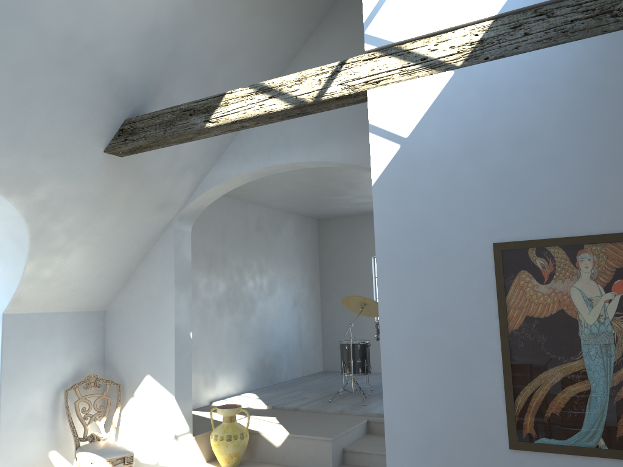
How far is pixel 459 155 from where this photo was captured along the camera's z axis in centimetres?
300

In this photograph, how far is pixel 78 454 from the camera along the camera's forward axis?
5.12m

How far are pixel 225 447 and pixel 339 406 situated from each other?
5.87 feet

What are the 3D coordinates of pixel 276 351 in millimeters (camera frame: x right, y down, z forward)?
(-583, 1973, 8995)

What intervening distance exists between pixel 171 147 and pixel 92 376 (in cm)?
260

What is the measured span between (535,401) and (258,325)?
6273 mm

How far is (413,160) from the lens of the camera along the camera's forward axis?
3.12 metres

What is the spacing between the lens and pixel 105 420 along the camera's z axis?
5.87m

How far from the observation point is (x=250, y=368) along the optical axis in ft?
27.3

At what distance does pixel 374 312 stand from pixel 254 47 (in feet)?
13.7

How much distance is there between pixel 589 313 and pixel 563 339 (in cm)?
18

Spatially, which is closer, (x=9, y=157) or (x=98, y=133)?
(x=9, y=157)

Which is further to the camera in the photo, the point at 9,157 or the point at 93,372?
the point at 93,372

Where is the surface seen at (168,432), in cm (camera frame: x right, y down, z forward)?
(-144, 200, 543)

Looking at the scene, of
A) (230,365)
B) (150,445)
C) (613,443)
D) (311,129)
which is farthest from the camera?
(230,365)

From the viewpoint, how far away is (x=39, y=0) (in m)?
3.29

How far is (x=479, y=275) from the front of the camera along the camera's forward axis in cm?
288

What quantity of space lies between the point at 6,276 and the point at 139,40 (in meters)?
2.58

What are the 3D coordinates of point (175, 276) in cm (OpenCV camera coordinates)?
(-141, 45, 560)

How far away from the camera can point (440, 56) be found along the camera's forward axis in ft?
10.2

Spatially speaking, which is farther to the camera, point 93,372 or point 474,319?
point 93,372

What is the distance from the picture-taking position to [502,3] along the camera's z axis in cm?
296

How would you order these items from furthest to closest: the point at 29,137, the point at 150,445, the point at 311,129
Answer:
1. the point at 150,445
2. the point at 311,129
3. the point at 29,137
